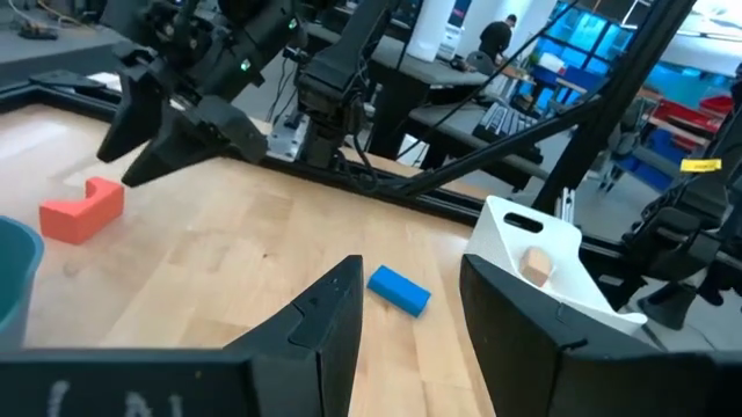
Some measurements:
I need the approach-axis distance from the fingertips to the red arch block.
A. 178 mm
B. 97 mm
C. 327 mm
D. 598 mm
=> A.
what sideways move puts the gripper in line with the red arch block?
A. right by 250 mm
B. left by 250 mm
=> B.
